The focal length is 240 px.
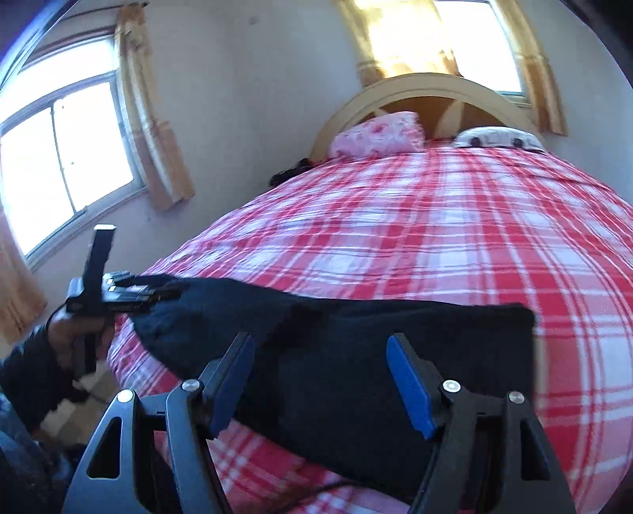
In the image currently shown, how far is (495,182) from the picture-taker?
495mm

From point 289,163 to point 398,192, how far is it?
179.3 cm

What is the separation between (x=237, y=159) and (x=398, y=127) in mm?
1358

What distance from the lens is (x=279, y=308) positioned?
9.83 inches

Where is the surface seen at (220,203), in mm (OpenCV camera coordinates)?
(-775, -537, 1732)

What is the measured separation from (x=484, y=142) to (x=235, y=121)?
1.94 meters

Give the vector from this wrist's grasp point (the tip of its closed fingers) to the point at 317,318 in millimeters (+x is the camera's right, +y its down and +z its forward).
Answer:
(-3, 9, 107)

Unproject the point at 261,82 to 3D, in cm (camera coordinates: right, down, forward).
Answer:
(-53.7, -174.8, 168.7)

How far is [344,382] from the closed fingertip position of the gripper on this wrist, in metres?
0.06

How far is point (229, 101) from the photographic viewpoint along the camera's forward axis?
65.64 inches

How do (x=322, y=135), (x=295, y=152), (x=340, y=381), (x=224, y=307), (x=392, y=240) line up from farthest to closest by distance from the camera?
(x=295, y=152), (x=322, y=135), (x=392, y=240), (x=224, y=307), (x=340, y=381)

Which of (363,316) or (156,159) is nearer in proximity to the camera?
(363,316)

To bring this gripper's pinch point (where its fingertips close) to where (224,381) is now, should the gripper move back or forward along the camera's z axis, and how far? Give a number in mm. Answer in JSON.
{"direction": "back", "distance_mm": 51}

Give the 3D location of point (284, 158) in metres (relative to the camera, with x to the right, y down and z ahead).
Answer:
(-0.330, -1.059, 2.081)

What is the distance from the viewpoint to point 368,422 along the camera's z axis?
0.439ft

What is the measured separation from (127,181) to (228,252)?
52.13 inches

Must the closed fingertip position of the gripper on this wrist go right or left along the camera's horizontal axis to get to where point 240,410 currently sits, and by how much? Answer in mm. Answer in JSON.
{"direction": "left", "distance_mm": 68}

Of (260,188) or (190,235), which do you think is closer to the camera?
(190,235)

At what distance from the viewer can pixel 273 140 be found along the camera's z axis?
2.01 metres

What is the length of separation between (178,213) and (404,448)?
68.99 inches

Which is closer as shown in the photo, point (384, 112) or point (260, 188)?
point (384, 112)

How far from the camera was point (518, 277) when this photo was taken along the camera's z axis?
0.19m

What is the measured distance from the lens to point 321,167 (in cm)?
133.2

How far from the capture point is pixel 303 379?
7.02 inches

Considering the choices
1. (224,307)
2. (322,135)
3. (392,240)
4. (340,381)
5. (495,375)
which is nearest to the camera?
(495,375)

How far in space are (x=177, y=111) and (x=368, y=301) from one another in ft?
6.39

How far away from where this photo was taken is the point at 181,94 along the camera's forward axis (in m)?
1.26
